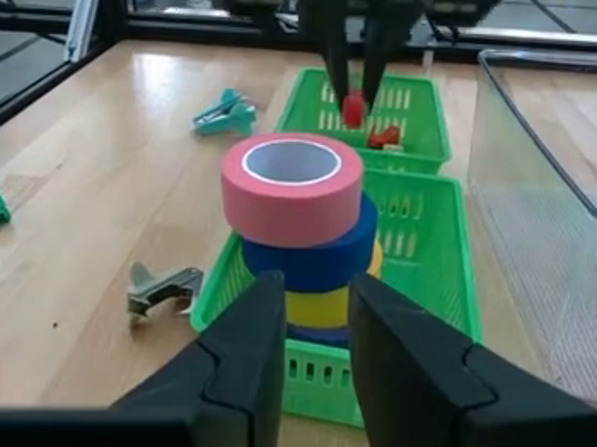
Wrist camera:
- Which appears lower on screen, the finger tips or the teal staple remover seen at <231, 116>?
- the finger tips
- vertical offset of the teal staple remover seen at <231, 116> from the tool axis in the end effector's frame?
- down 1.7 inches
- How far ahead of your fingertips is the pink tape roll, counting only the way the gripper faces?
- about 5.4 inches
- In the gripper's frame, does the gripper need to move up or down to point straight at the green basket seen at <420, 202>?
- down
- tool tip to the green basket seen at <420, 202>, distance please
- about 9.2 inches
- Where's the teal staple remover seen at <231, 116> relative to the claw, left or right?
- left
